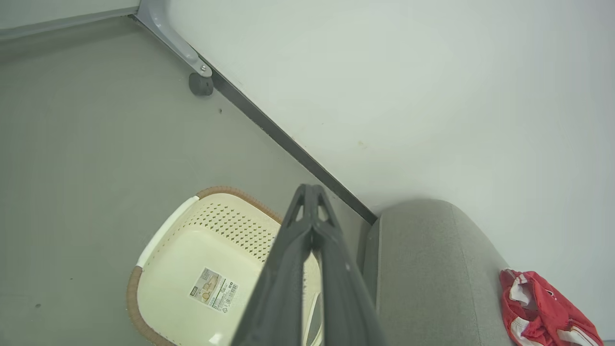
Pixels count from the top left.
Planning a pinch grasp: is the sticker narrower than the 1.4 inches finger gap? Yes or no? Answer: no
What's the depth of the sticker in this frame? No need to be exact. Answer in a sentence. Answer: From the lens, the sticker is about 18 inches away.
